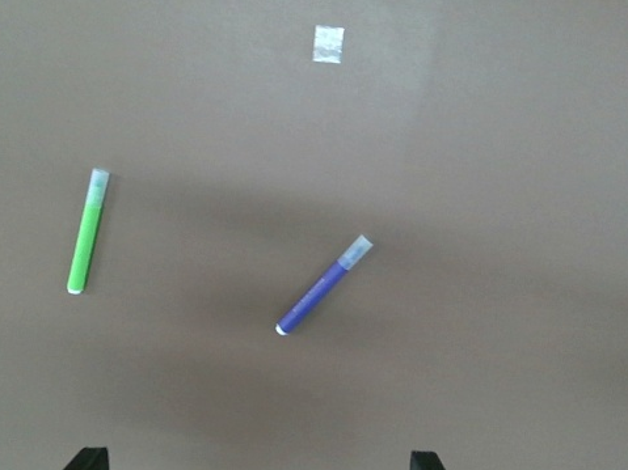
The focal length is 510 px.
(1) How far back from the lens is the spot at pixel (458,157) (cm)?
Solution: approximately 43.1 centimeters
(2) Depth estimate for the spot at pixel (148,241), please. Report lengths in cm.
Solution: approximately 44.1 centimeters
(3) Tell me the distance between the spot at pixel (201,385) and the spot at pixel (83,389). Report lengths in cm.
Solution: approximately 11.5 centimeters
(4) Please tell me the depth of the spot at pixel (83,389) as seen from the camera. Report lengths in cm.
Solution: approximately 47.3 centimeters
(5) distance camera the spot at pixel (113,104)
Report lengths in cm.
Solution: approximately 41.6 centimeters
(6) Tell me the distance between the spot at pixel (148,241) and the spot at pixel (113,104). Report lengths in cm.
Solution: approximately 11.7 centimeters
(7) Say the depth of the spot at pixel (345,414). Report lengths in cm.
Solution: approximately 48.5 centimeters
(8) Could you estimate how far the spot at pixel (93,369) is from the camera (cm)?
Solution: approximately 46.9 centimeters
